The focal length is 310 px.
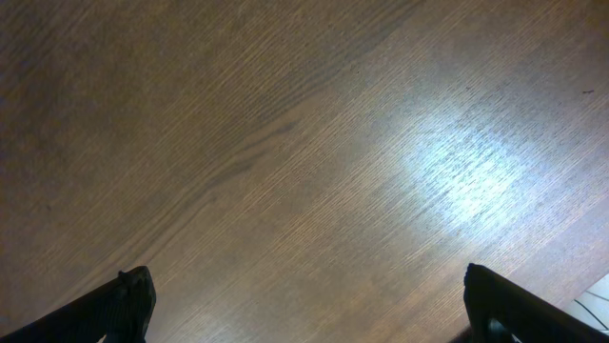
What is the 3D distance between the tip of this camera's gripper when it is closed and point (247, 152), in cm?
19.3

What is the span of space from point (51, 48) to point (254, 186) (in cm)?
19.1

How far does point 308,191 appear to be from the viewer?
0.291 meters

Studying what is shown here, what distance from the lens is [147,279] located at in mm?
94

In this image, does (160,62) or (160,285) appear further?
(160,285)

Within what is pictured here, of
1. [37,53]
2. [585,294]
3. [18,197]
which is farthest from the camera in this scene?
[585,294]

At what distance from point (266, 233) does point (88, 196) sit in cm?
16.0

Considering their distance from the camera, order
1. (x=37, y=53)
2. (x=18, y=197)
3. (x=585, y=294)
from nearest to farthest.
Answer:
(x=37, y=53)
(x=18, y=197)
(x=585, y=294)

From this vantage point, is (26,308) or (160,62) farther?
(26,308)

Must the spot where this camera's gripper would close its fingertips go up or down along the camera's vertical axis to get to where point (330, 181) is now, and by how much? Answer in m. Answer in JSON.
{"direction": "up", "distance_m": 0.024}

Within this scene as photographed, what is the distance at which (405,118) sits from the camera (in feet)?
0.931

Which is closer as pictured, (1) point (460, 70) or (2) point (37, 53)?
(2) point (37, 53)

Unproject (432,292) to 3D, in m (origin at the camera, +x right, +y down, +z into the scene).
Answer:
(0.144, 0.134, 0.338)

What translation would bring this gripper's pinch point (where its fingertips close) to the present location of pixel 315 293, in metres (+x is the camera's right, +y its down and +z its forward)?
(0.014, 0.094, 0.226)

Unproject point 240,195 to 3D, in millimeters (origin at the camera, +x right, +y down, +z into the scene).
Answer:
(-56, 23, 284)

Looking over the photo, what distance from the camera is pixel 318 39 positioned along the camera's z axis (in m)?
0.258

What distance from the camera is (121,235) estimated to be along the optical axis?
0.280 metres

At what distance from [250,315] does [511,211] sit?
0.964 feet

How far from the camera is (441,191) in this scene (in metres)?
0.307

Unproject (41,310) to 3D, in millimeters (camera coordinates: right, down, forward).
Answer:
(-246, 132, 289)

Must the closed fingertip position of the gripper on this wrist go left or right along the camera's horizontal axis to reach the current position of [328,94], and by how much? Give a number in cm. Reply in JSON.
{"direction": "right", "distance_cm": 2.4}

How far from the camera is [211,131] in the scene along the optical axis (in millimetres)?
267

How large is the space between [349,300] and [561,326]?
0.288 m

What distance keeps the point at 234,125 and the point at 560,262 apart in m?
0.390

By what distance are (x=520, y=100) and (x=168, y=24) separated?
1.056 feet

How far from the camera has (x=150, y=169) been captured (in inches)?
10.56

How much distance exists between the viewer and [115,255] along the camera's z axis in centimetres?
28.4
